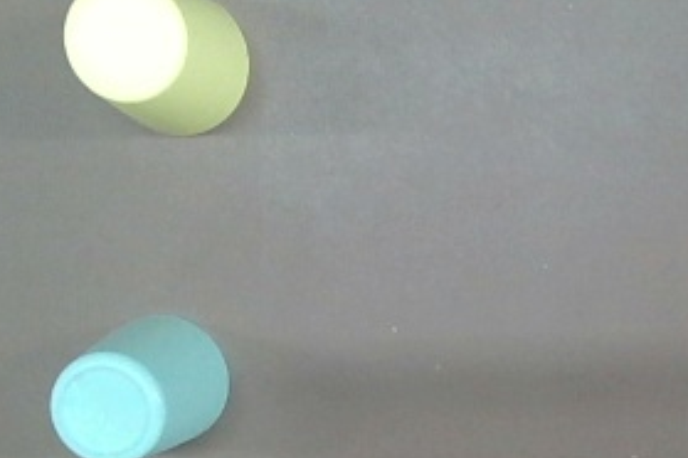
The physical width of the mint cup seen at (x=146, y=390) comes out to 63 mm.
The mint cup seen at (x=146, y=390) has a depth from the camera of 454 mm.
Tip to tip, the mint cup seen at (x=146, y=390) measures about 99 mm.
